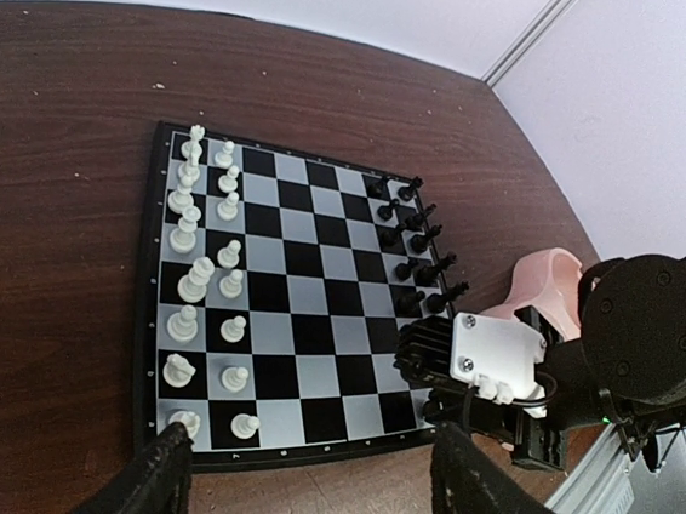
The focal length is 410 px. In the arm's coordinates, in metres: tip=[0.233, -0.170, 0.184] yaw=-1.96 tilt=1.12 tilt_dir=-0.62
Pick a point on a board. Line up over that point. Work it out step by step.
Board: at (326, 393)
Spot straight below the gripper: (195, 470)
Error right in the image: about 0.084 m
Error up in the image: about 0.061 m
Image right, in the arm's axes = (cos(yaw), sin(yaw)) = (cos(-1.96), sin(-1.96)) = (-0.379, -0.925)
Image up, in the arm's axes = (-sin(yaw), cos(yaw)) = (0.925, -0.379)
Move = error right * image right + error up * image up = 0.084 * (-0.379, -0.925) + 0.061 * (0.925, -0.379) = (0.025, -0.101) m
Target = tip + move = (0.233, -0.170) + (0.025, -0.101) = (0.258, -0.271) m
Distance to move = sqrt(0.025^2 + (-0.101)^2) = 0.104 m
Already lined up (within 0.02 m)? 0.104 >= 0.02, so no
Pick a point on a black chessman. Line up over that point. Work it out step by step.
Black chessman: at (436, 302)
Spot straight below the gripper: (195, 470)
Error right in the image: about 0.190 m
Error up in the image: about 0.149 m
Image right, in the arm's axes = (cos(yaw), sin(yaw)) = (cos(-1.96), sin(-1.96)) = (-0.379, -0.925)
Image up, in the arm's axes = (-sin(yaw), cos(yaw)) = (0.925, -0.379)
Move = error right * image right + error up * image up = 0.190 * (-0.379, -0.925) + 0.149 * (0.925, -0.379) = (0.066, -0.232) m
Target = tip + move = (0.233, -0.170) + (0.066, -0.232) = (0.299, -0.402) m
Distance to move = sqrt(0.066^2 + (-0.232)^2) = 0.241 m
Already lined up (within 0.02 m)? 0.241 >= 0.02, so no
